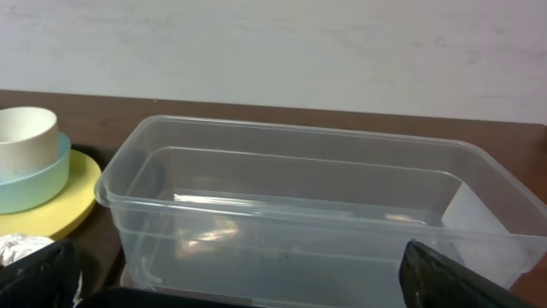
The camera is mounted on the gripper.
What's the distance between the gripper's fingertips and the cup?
29.6 cm

